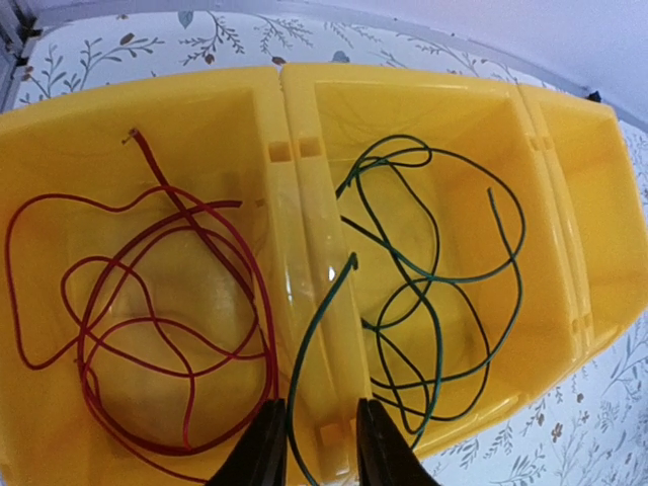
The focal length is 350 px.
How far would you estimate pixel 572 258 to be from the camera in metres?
0.132

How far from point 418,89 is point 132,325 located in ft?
0.554

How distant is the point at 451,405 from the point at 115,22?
31.6 cm

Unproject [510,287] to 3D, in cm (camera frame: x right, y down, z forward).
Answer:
(10.0, 2.5, 16.2)

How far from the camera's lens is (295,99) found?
0.354 feet

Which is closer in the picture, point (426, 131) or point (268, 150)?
point (268, 150)

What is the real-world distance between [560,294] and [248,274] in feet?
0.493

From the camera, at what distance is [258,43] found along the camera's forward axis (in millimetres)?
197

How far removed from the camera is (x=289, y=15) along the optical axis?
22.7cm

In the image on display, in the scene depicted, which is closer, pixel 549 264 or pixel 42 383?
pixel 42 383

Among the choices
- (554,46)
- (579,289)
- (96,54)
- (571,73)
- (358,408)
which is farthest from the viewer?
(571,73)

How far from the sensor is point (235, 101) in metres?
0.108

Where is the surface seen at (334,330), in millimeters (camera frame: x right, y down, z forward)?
(4, 27, 98)

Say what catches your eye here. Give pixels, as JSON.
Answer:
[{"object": "red cable", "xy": [265, 310]}, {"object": "dark green cable", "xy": [436, 358]}]

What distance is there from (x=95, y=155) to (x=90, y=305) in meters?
0.076

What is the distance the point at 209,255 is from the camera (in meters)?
0.167

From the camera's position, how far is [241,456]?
6.4 centimetres

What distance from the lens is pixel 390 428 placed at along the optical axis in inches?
2.90
